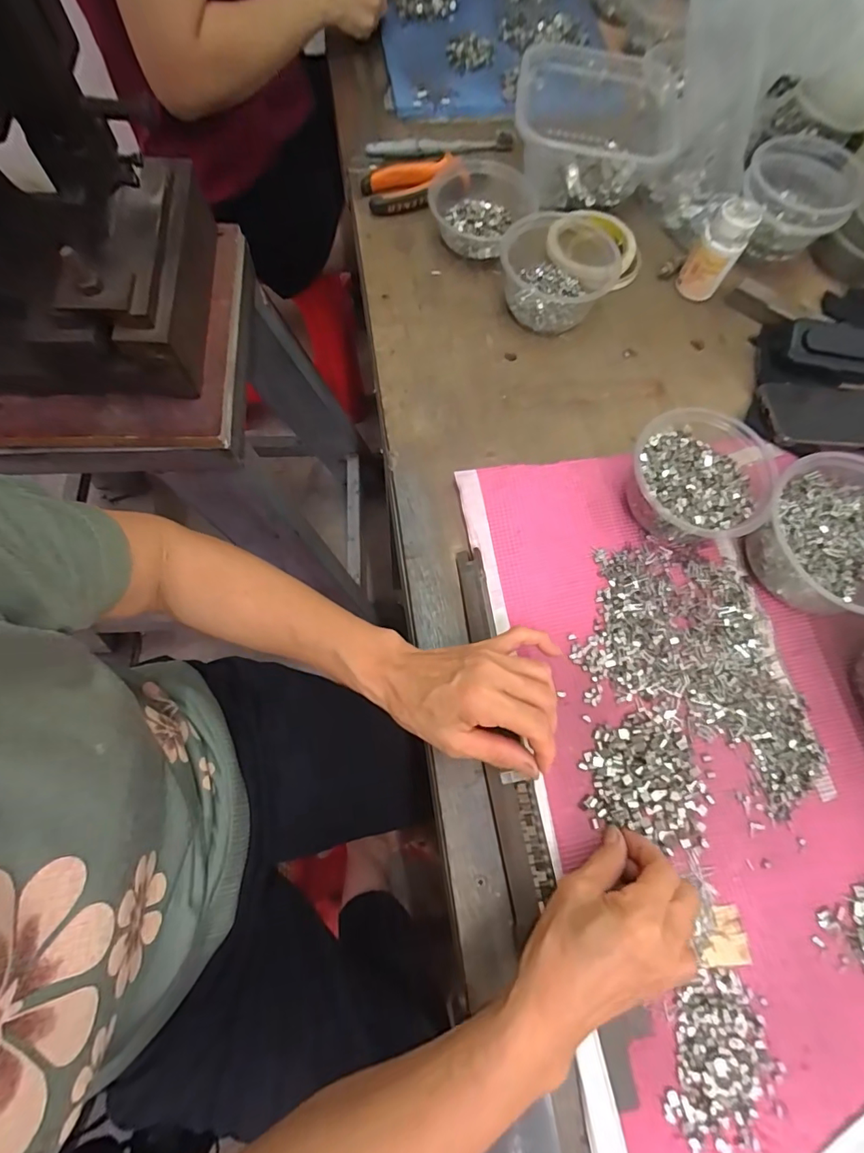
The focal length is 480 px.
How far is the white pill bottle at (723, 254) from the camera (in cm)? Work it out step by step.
Opposite edges: (745, 198), (688, 300)
Real span ≈ 12.3 cm
Span in the image = √((745 − 688)² + (300 − 198)²) = 117 px
Depth = focal length × real span / span in the image = 480 × 12.3 / 117 = 50.5 cm
